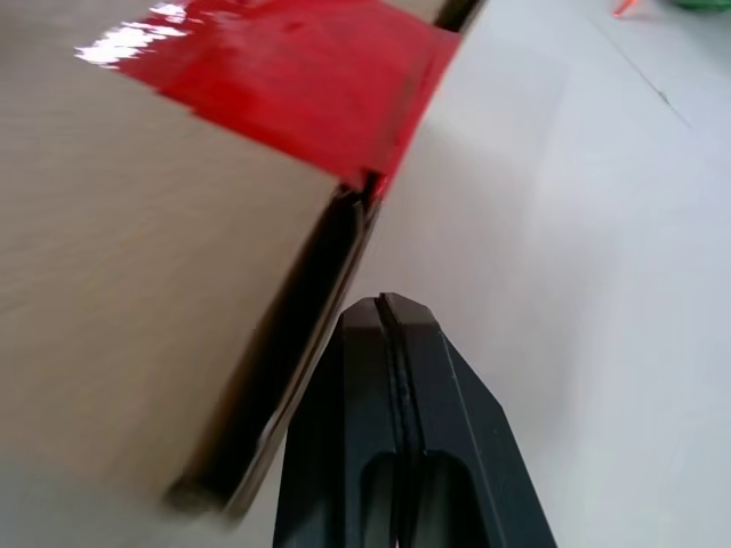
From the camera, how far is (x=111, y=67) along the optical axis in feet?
0.259

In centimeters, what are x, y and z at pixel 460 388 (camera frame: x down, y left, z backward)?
(1.7, -1.5, -6.5)

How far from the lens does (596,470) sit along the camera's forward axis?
123mm

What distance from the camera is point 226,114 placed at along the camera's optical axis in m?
0.077

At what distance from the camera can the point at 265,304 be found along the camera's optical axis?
60 millimetres

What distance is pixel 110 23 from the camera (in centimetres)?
8.5

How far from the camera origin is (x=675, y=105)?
0.226m

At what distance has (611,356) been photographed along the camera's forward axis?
14.3cm

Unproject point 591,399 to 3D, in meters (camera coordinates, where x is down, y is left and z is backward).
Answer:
(0.038, -0.070, -0.134)

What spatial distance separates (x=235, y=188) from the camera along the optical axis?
68mm

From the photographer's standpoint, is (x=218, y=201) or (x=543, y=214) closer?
(x=218, y=201)

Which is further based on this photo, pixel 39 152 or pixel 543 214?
pixel 543 214

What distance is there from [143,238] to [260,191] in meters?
0.018

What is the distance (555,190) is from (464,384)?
13.4cm

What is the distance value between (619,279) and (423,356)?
4.92 inches

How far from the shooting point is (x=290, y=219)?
67 mm

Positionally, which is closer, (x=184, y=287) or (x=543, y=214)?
(x=184, y=287)

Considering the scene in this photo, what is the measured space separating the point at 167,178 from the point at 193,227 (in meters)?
0.010

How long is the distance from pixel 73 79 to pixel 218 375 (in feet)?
0.192

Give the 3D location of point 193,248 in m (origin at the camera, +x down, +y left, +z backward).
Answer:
(-0.004, 0.023, -0.062)

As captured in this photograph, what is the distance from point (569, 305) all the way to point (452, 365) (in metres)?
0.098
